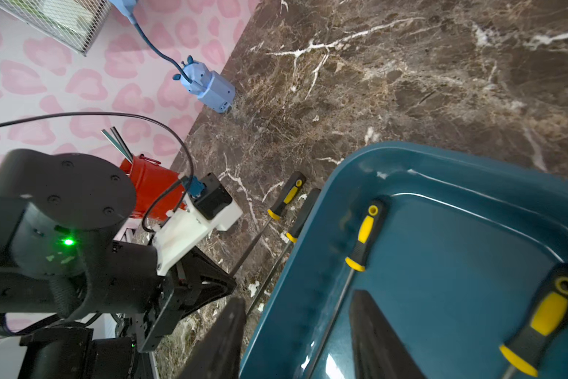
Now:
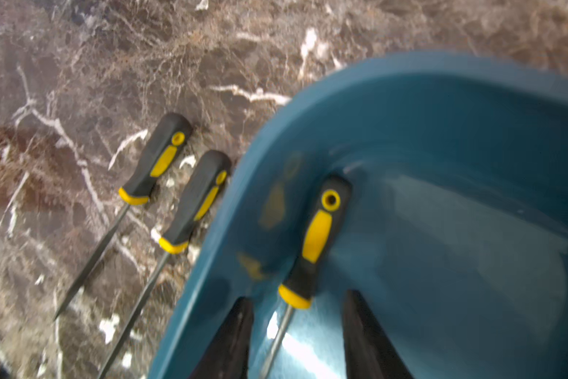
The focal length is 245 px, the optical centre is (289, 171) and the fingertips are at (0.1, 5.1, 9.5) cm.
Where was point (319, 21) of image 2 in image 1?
[375, 123]
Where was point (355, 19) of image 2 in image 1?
[393, 121]
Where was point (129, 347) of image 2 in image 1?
[263, 299]
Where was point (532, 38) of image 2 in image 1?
[492, 125]
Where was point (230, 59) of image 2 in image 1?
[328, 144]
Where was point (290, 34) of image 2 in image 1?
[359, 130]
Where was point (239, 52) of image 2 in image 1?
[333, 140]
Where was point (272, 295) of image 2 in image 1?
[341, 263]
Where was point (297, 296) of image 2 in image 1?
[357, 264]
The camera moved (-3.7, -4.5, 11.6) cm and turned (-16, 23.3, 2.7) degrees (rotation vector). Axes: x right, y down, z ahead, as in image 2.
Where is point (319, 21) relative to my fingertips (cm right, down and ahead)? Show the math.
Same point in image 1: (375, 123)
Lens distortion: small
Without the rotation = (375, 123) rotated by (16, -23.3, -2.7) degrees = (271, 48)
Parallax in x = 271 − 319 = -48 px
Pixels from centre = 271 − 289 = -18 px
Depth = (focal length × move right − pixels from centre × move ahead) / parallax = (245 × (-3.7) − (-18) × 11.6) / (-48) = (-906.5 − (-208.8)) / (-48) = -697.7 / (-48) = 14.5 cm
Right of the camera ≈ 1.8 cm
Down from the camera ≈ -8.3 cm
From the fingertips = (right, down, depth) − fingertips = (1.8, -8.3, 14.5) − (0.1, 5.1, 9.5) = (1.7, -13.4, 5.0) cm
Would the fingertips close on that exact spot? no
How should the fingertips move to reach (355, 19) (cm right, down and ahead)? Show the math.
Same point in image 1: (393, 121)
Lens distortion: small
Without the rotation = (393, 121) rotated by (16, -23.3, -2.7) degrees = (288, 48)
Parallax in x = 288 − 355 = -67 px
Pixels from centre = 288 − 289 = -1 px
Depth = (focal length × move right − pixels from centre × move ahead) / parallax = (245 × (-3.7) − (-1) × 11.6) / (-67) = (-906.5 − (-11.6)) / (-67) = -894.9 / (-67) = 13.4 cm
Right of the camera ≈ 3.6 cm
Down from the camera ≈ -7.8 cm
From the fingertips = (right, down, depth) − fingertips = (3.6, -7.8, 13.4) − (0.1, 5.1, 9.5) = (3.5, -12.9, 3.9) cm
Would the fingertips close on that exact spot? no
